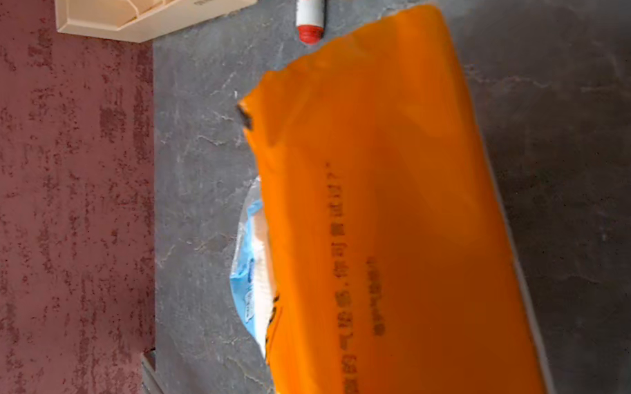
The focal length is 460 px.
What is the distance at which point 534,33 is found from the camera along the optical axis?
6.92 inches

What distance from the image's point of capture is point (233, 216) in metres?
0.408

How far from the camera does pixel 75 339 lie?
0.639 metres

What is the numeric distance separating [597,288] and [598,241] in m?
0.015

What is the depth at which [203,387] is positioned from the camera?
0.487 meters

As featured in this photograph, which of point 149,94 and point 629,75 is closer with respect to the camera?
point 629,75

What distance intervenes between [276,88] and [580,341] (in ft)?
0.451

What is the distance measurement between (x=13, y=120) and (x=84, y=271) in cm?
19.3

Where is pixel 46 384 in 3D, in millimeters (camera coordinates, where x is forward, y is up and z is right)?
(627, -233, -353)

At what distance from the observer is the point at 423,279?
0.095 meters

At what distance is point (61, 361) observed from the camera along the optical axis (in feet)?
2.076

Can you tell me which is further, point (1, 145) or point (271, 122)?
point (1, 145)

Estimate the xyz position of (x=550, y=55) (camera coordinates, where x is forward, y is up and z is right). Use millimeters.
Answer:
(171, 49, 88)

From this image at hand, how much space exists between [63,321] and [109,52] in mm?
334

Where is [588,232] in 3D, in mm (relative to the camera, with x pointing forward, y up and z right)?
(159, -12, 98)

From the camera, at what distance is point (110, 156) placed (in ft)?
2.092

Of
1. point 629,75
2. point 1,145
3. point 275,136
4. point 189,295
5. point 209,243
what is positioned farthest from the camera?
point 1,145

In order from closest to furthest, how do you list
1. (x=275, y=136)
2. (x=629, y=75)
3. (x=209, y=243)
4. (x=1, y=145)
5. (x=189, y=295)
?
(x=275, y=136)
(x=629, y=75)
(x=209, y=243)
(x=189, y=295)
(x=1, y=145)

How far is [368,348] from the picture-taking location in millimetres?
90

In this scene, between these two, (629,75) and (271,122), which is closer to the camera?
(271,122)

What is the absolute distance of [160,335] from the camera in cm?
60.3

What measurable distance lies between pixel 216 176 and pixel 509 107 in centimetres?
30.3

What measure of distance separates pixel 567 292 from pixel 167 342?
20.44 inches
